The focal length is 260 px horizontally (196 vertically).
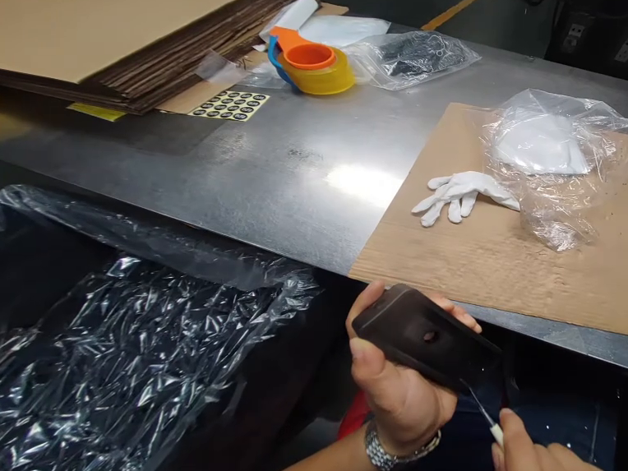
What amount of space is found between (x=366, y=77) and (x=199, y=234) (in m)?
0.45

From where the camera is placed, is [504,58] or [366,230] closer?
[366,230]

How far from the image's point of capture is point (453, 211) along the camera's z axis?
1.065 feet

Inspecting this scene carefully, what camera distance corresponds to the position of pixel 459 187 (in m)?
0.32

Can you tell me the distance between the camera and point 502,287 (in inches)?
10.49

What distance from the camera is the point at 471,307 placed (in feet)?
0.91

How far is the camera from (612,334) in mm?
192

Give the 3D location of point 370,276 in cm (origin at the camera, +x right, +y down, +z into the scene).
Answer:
(5.7, 6.7, 34.1)

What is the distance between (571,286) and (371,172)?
35.3cm

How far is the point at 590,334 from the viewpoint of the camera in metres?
0.20

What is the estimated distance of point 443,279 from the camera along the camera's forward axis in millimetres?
302

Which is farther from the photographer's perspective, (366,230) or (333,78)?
(333,78)

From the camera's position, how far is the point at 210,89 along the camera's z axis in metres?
0.60

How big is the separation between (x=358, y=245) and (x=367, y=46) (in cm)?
47.7

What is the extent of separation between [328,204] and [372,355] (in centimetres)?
29.0

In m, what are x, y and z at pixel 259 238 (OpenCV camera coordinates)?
(-0.061, 0.005, 0.434)

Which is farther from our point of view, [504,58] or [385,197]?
[504,58]

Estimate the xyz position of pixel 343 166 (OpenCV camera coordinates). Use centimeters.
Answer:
(3.3, -13.8, 43.7)

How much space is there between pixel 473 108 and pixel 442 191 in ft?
0.79

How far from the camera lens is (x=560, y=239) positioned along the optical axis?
0.805ft

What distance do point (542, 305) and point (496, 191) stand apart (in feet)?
0.67
